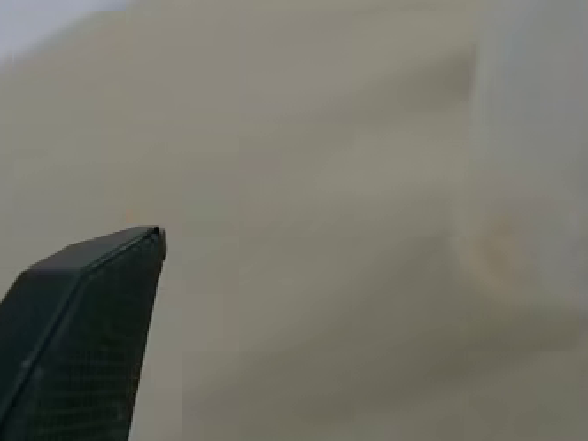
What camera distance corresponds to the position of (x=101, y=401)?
79 mm

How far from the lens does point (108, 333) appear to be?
0.08m

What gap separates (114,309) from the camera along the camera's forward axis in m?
0.08

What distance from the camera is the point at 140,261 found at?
94 mm
